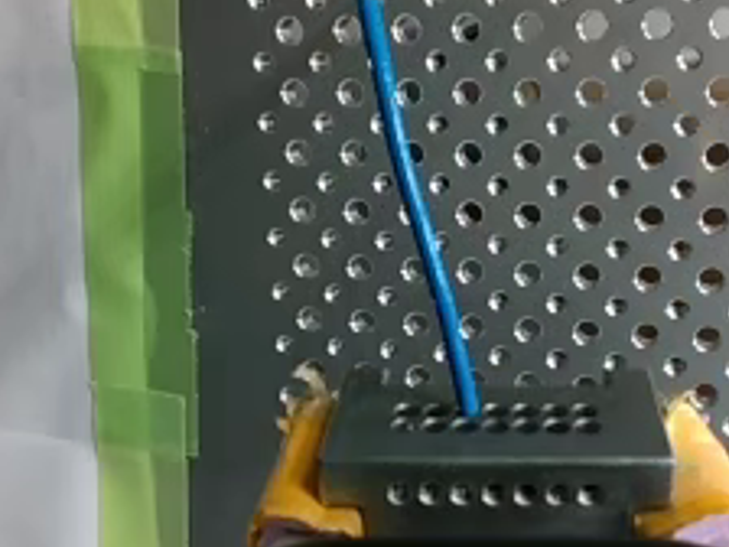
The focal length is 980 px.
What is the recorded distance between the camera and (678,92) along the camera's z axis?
0.298 m

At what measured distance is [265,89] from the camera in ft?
1.121

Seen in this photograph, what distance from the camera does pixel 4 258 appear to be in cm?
39.8

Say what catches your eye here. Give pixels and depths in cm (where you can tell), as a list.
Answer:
- blue cable (405,167)
- black connector block (496,434): 11.5 cm

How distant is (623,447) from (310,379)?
0.851 feet

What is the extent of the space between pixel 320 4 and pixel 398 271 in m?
0.092

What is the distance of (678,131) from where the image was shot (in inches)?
11.89

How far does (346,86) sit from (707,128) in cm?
12.0

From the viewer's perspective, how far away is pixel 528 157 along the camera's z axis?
0.323 m

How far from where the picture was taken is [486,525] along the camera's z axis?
11.3 cm

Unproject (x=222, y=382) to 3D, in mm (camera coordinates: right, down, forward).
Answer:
(-53, 41, 376)

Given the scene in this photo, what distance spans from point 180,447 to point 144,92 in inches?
5.30

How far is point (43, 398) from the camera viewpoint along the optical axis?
406 mm

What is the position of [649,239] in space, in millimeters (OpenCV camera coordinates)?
(93, -11, 312)

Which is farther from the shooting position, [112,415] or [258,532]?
[112,415]

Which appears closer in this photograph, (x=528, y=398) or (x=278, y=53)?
(x=528, y=398)

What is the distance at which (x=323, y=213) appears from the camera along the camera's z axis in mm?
346

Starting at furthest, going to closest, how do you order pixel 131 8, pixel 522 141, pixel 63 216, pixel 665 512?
pixel 63 216 > pixel 131 8 > pixel 522 141 > pixel 665 512
